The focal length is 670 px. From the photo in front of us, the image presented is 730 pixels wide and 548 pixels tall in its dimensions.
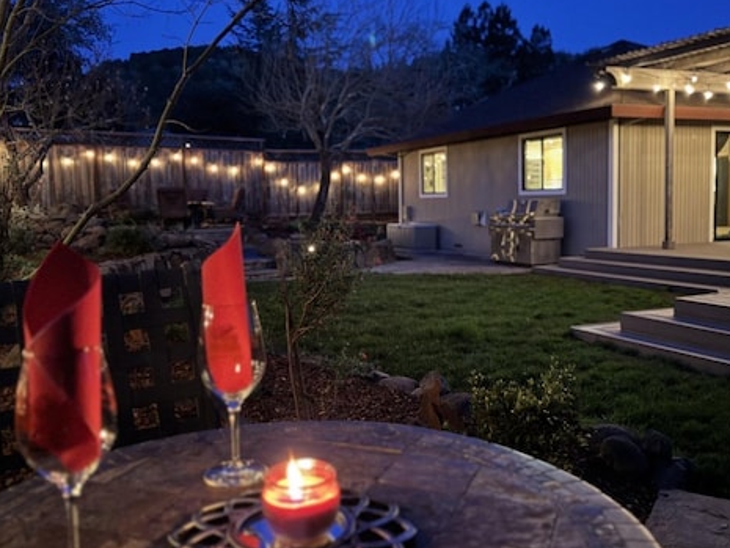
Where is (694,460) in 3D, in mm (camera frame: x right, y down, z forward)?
(1568, 888, 3291)

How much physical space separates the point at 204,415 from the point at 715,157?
11788 mm

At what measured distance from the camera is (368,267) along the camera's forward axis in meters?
11.6

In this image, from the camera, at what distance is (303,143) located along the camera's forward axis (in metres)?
25.0

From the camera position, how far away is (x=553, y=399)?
288 centimetres

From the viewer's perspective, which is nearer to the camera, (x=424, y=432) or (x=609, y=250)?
(x=424, y=432)

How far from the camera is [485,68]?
26.7 meters

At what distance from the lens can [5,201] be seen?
16.3 ft

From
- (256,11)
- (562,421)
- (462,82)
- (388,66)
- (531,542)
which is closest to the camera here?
(531,542)

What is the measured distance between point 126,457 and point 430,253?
13.0 metres

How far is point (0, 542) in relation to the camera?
1018 millimetres

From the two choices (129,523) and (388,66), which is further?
(388,66)

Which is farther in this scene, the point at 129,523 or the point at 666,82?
the point at 666,82

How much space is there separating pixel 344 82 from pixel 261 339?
17762 mm

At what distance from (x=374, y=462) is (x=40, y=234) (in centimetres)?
1069

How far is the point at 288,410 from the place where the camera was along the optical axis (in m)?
3.71

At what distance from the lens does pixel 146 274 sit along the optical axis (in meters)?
2.13

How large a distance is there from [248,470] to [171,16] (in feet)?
9.07

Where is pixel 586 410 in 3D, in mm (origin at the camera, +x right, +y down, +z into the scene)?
(1310, 808, 4064)

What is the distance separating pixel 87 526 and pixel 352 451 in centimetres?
54

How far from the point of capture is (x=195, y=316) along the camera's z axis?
2.12m

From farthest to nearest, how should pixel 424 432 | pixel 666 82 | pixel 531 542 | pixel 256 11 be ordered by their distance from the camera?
pixel 666 82, pixel 256 11, pixel 424 432, pixel 531 542

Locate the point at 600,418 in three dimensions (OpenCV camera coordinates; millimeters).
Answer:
(1354, 830, 3953)
